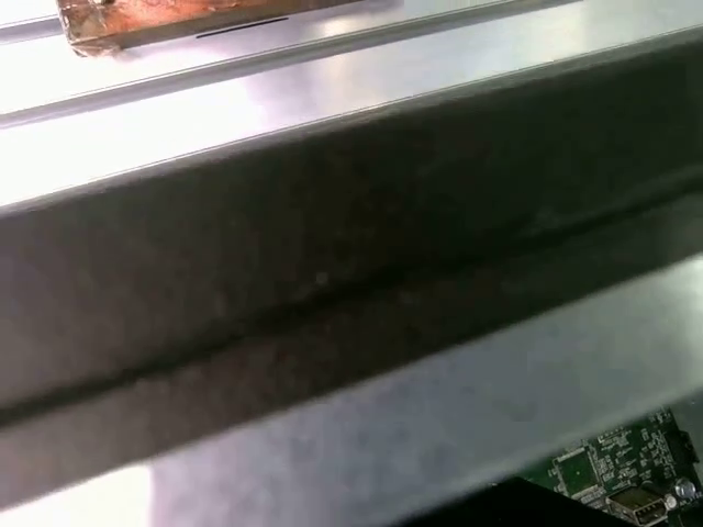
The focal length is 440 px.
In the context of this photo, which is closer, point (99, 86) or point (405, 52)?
point (99, 86)

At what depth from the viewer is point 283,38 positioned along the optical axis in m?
0.21

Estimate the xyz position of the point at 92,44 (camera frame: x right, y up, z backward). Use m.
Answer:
(-0.111, 0.097, -0.187)

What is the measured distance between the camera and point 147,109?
0.19 metres

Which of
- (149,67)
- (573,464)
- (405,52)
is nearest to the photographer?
(573,464)

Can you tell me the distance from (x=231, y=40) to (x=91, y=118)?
2.84 inches

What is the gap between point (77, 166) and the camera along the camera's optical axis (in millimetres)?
185

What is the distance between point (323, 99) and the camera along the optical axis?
206mm

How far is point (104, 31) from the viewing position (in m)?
0.19

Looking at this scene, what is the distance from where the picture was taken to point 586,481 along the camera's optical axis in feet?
0.57

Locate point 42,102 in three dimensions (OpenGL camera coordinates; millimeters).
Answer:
(-133, 72, -186)

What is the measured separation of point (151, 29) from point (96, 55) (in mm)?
27

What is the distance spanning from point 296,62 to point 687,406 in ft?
0.80

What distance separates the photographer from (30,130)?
0.18 meters

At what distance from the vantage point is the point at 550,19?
0.23 metres

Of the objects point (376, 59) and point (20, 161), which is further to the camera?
point (376, 59)

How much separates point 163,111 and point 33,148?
0.183 ft

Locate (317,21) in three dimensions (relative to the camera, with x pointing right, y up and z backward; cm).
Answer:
(-1.5, 12.0, -21.1)

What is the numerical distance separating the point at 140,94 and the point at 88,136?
29mm

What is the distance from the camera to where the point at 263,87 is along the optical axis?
203 mm

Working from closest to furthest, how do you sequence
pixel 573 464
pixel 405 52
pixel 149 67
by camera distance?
1. pixel 573 464
2. pixel 149 67
3. pixel 405 52

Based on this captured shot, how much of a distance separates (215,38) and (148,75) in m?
0.04

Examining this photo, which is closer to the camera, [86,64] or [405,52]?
[86,64]
